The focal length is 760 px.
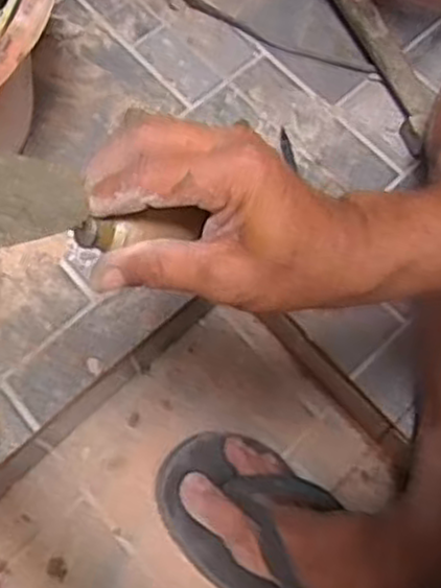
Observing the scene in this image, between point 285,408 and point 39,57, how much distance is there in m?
0.43

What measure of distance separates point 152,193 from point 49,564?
468 mm

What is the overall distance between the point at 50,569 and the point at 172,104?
1.425 feet

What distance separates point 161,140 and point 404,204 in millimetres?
136

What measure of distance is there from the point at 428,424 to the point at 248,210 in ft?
1.12

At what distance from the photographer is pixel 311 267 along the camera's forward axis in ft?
1.22

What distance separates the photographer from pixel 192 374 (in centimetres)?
75.7

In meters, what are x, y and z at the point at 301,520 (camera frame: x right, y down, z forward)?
(0.064, 0.170, 0.635)

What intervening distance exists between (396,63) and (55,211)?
54.3 cm

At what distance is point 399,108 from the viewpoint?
0.75 m

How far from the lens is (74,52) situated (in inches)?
30.74

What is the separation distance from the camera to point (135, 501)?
0.73 m

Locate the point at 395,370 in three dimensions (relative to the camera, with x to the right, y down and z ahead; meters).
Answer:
(0.150, 0.061, 0.669)

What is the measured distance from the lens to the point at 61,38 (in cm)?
78.3

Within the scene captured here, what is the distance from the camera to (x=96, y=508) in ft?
2.38

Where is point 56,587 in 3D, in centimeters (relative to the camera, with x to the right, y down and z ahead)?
(-13.6, 23.9, 71.0)

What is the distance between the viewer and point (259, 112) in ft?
2.50

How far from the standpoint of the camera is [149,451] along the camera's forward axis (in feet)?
2.43
